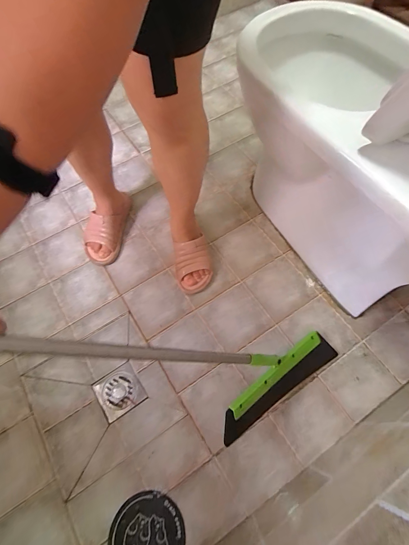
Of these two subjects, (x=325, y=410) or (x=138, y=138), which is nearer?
(x=325, y=410)

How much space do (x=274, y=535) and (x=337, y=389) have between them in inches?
13.03

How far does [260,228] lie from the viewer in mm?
875

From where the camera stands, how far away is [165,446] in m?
0.637

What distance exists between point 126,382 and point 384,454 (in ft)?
1.760

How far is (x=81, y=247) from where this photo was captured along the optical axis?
89.8 cm

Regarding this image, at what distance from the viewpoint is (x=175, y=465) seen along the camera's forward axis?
2.036ft

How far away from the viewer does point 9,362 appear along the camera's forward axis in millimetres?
730

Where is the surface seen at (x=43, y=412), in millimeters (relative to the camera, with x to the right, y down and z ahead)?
(-376, 326, 674)

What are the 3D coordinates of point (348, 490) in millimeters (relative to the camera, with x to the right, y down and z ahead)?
(209, 317, 422)

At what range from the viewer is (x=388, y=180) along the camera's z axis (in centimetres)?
43.1

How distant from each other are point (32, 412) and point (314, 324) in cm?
71.3

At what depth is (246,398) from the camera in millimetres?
568

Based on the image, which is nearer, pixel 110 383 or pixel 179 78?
pixel 179 78

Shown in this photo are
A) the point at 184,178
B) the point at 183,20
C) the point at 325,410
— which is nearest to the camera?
the point at 183,20

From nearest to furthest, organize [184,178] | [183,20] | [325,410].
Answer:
[183,20]
[184,178]
[325,410]

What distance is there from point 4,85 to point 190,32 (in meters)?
0.290

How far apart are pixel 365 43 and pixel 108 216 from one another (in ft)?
2.402

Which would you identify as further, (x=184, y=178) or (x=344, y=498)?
(x=184, y=178)

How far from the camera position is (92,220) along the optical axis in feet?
2.872

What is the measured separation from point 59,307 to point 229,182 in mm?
639

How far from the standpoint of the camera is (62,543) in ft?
1.844

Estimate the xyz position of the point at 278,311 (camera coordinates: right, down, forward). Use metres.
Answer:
(0.194, 0.102, 0.762)
